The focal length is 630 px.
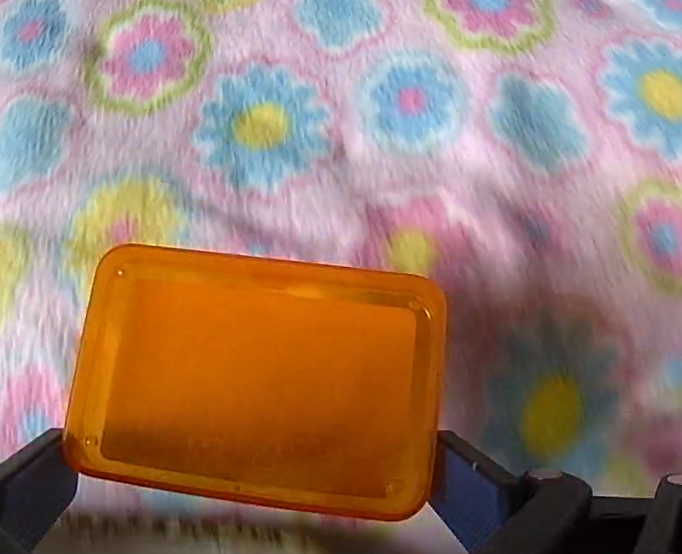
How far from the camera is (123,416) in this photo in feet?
0.403

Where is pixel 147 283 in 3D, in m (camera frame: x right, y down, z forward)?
(-0.041, 0.001, 0.131)

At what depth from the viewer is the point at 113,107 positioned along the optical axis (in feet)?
0.959

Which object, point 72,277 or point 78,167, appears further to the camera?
point 78,167

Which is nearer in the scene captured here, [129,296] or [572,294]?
[129,296]

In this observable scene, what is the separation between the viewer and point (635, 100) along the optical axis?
26.3cm

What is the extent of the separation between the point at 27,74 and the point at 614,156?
295 millimetres

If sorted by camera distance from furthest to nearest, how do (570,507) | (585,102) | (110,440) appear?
(585,102) > (110,440) > (570,507)

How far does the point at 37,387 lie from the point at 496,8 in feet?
0.905

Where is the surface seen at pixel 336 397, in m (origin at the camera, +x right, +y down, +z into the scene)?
(-0.001, 0.023, 0.123)

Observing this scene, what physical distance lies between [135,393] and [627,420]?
163 mm

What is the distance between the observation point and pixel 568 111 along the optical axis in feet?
0.880

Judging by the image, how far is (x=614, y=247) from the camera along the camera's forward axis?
234 mm

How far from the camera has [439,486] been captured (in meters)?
0.123

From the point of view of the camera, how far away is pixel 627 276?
0.747ft

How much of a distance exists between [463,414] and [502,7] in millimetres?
207

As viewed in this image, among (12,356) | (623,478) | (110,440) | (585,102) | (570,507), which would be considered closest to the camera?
(570,507)

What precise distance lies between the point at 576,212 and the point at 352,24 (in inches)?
5.80

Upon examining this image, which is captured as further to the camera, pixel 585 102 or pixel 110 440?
pixel 585 102

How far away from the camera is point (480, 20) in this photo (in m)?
0.294

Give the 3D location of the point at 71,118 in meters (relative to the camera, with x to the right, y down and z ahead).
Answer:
(-0.132, -0.080, 0.288)

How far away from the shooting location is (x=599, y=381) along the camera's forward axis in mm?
211

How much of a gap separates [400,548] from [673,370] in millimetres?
113
